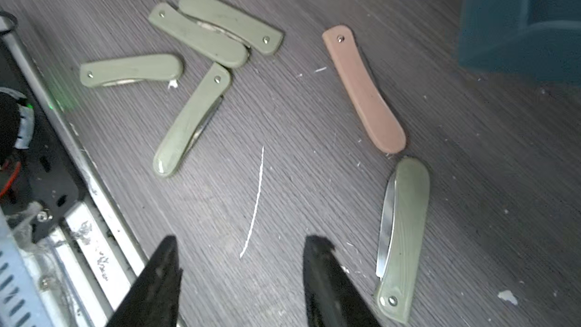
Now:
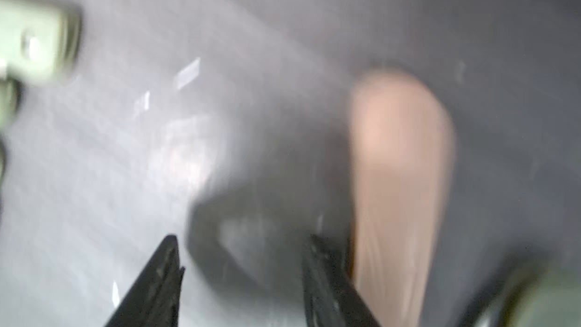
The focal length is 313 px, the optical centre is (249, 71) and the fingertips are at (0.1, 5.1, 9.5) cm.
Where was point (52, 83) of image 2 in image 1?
[264, 57]
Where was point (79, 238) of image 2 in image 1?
[255, 122]
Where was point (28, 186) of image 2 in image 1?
[239, 94]
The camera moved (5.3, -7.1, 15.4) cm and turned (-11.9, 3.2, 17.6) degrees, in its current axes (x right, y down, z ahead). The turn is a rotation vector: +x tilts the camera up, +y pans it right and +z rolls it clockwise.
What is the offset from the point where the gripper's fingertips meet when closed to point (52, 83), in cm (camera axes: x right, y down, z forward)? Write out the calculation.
Match in image 1: (264, 57)
Lens distortion: small
With the camera's turn undone = (264, 57) rotated by (11.9, -3.2, -17.6) degrees = (232, -10)
Shift in x = 232 - 52 = 180 px
Pixels from centre = 232 - 249 = -17 px
Depth = (focal length * move right - pixels from centre * move ahead) / shift = (313 * 5.3 - (-17) * 15.4) / 180 = (1658.9 - (-261.8)) / 180 = 1920.7 / 180 = 10.7 cm
Right of the camera = (x - centre x) * depth / focal length = (52 - 249) * 10.7 / 313 = -6.7 cm
Down from the camera = (y - centre y) * depth / focal length = (83 - 71) * 10.7 / 313 = 0.4 cm
Offset = (right, down, depth) - fingertips = (-6.7, 0.4, 10.7) - (0.1, 5.1, 9.5) = (-6.8, -4.7, 1.2) cm
Would the fingertips close on that exact spot? no
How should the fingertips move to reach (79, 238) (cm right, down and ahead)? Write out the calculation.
Match in image 1: (255, 122)
Lens distortion: small
With the camera's turn undone = (255, 122) rotated by (11.9, -3.2, -17.6) degrees = (243, 56)
Shift in y = 56 - 238 = -182 px
Pixels from centre = 56 - 71 = -15 px
Depth = (focal length * move down - pixels from centre * move ahead) / shift = (313 * (-7.1) - (-15) * 15.4) / (-182) = (-2222.3 - (-231)) / (-182) = -1991.3 / (-182) = 10.9 cm
Right of the camera ≈ -5.9 cm
Down from the camera ≈ 5.4 cm
Offset = (right, down, depth) - fingertips = (-5.9, 5.4, 10.9) - (0.1, 5.1, 9.5) = (-6.0, 0.3, 1.4) cm
Would the fingertips close on that exact spot? no
